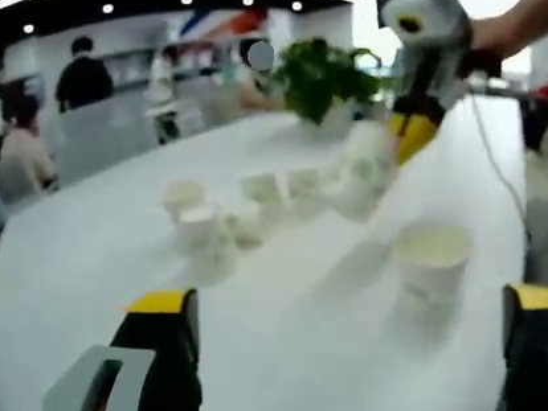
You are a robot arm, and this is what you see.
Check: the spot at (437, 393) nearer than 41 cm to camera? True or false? True.
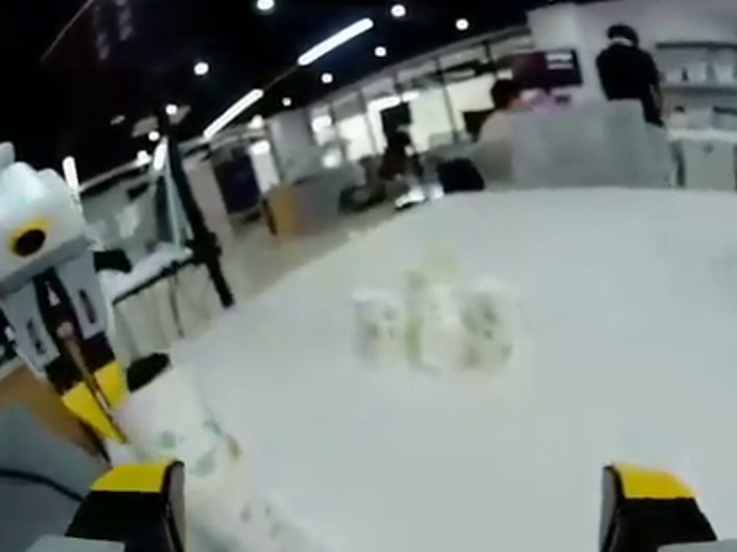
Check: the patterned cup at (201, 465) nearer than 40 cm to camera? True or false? True.
